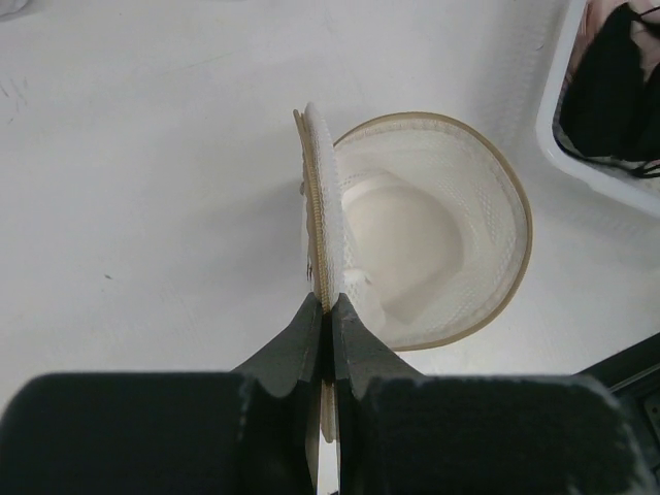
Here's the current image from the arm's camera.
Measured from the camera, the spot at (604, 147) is 41.3 centimetres away.
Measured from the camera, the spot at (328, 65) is 42.0 centimetres away.
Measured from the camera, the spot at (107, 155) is 38.9 centimetres away.
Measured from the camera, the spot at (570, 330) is 42.5 centimetres away.
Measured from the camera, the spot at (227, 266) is 39.1 centimetres away.
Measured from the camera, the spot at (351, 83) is 42.1 centimetres away.
